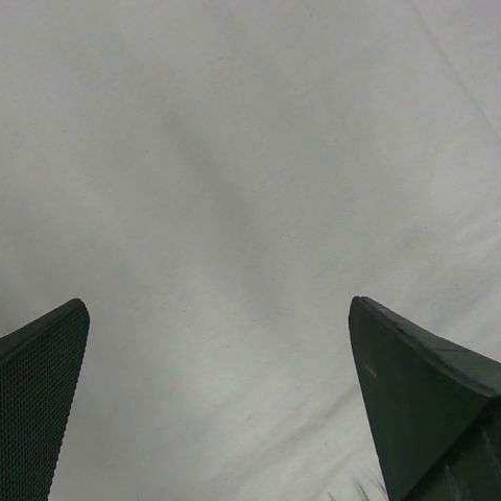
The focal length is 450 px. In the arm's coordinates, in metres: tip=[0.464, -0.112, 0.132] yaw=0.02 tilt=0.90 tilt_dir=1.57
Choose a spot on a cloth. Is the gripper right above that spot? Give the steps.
Cloth: pixel (212, 166)
Spot straight below the gripper: (212, 291)
Error right in the picture ≈ -0.001 m
Error up in the picture ≈ 0.071 m
Picture right, in the arm's axes = (cos(yaw), sin(yaw)) = (cos(0.02), sin(0.02)) = (1.000, 0.020)
Picture up, in the arm's axes = (-sin(yaw), cos(yaw)) = (-0.020, 1.000)
Move = error right · picture right + error up · picture up = -0.001 · (1.000, 0.020) + 0.071 · (-0.020, 1.000) = (-0.002, 0.071) m
New position = tip + move = (0.464, -0.112) + (-0.002, 0.071) = (0.462, -0.041) m
Length of the move = √((-0.002)² + 0.071²) = 0.071 m
Lined up (within 0.02 m)? 0.071 ≥ 0.02, so no
